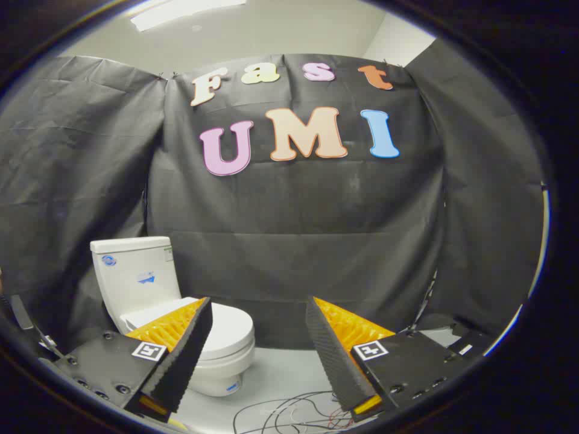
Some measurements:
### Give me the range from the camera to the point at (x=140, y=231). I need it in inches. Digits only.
31.6

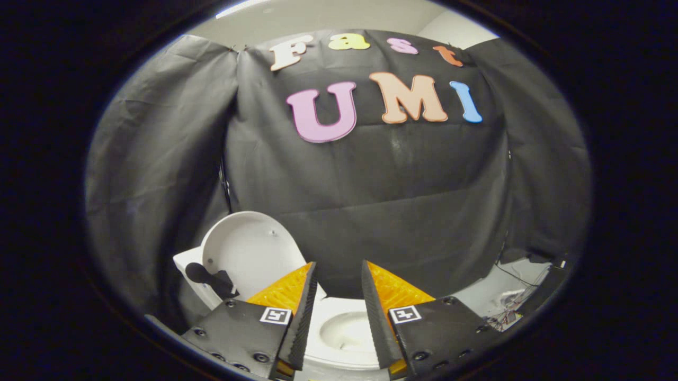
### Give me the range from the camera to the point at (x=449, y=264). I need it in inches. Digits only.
27.8

